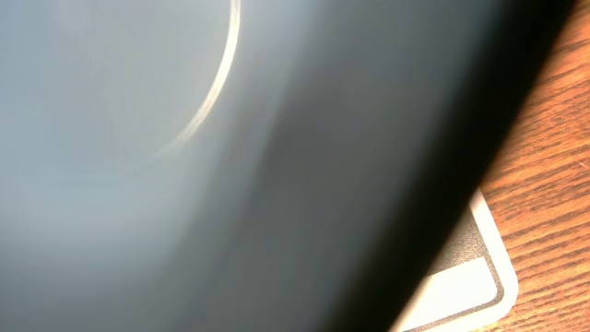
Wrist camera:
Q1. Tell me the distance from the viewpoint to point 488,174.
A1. ~10.3 centimetres

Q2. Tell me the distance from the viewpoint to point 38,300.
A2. ~11.6 centimetres

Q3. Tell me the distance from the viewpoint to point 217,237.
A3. ~11.6 centimetres

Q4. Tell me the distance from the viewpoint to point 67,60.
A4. ~11.7 centimetres

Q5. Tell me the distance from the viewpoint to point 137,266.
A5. ~11.6 centimetres

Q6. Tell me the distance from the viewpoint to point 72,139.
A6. ~11.8 centimetres

